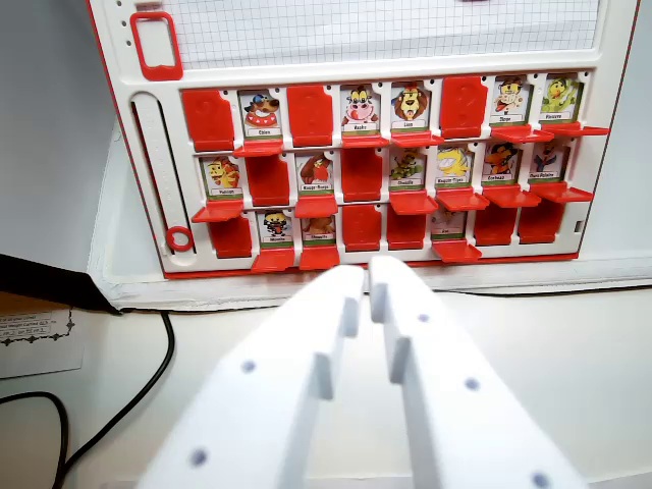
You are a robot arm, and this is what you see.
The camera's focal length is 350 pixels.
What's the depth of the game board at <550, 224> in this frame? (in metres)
0.256 metres
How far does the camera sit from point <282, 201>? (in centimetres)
24.6 centimetres
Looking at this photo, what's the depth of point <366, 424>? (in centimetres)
24.5 centimetres
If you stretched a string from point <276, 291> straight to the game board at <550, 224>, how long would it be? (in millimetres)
208 millimetres
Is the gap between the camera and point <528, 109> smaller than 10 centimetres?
nope
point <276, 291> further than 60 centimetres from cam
nope
